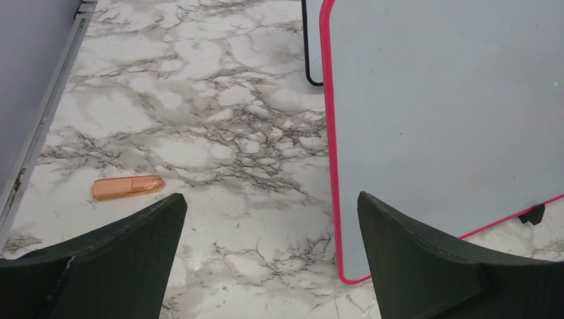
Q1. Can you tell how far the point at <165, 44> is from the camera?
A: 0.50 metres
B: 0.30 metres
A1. A

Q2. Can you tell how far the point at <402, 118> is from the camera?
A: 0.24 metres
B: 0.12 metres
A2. A

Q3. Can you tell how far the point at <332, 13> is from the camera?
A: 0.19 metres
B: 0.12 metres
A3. A

